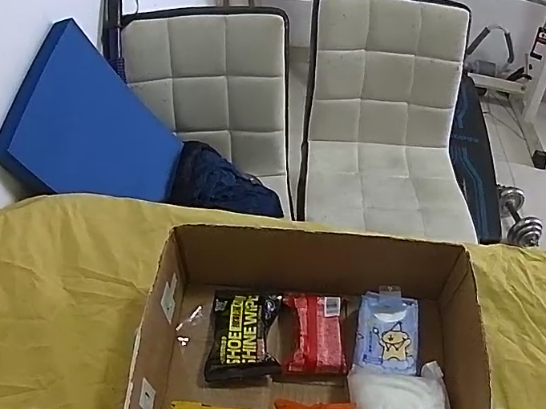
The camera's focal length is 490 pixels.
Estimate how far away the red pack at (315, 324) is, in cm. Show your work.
True size ~ 9.6 cm
Edges: (314, 376), (316, 295)
Size in the image = sqrt((316 - 314)**2 + (376 - 295)**2) = 81 px
Distance = focal length * true size / size in the image = 490 * 9.6 / 81 = 58.1 cm
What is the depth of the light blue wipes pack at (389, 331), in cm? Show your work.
True size ~ 7.2 cm
Edges: (357, 327), (418, 335)
Size in the image = sqrt((418 - 357)**2 + (335 - 327)**2) = 62 px
Distance = focal length * true size / size in the image = 490 * 7.2 / 62 = 56.9 cm
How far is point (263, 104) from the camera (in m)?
1.104
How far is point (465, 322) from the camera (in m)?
0.502
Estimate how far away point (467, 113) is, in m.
1.800
